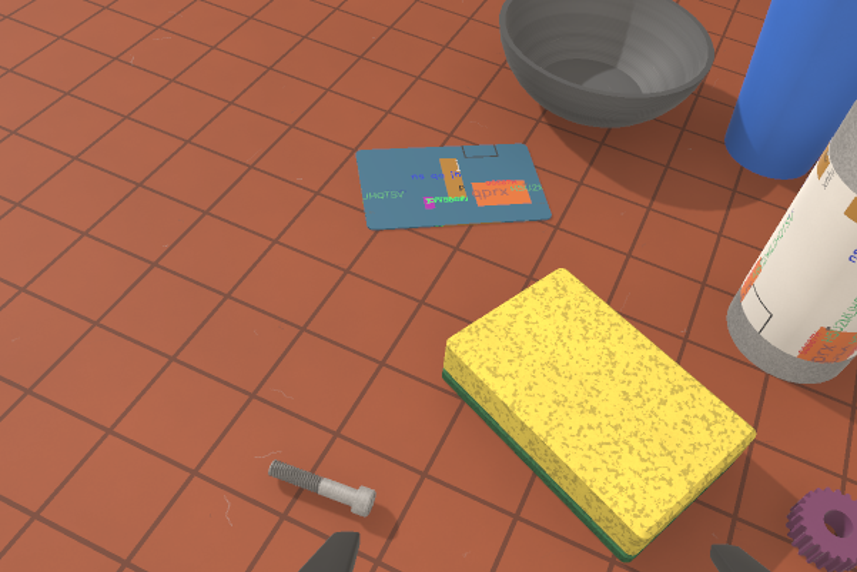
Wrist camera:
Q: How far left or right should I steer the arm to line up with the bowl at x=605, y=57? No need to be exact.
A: Right 7cm.
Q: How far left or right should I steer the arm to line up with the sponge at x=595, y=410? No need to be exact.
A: Right 3cm.
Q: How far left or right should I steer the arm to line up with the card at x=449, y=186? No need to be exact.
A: Left 2cm.
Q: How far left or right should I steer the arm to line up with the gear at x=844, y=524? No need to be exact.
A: Right 12cm.
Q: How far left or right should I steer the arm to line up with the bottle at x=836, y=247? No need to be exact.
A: Right 11cm.
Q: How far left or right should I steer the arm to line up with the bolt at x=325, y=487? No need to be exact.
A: Left 6cm.
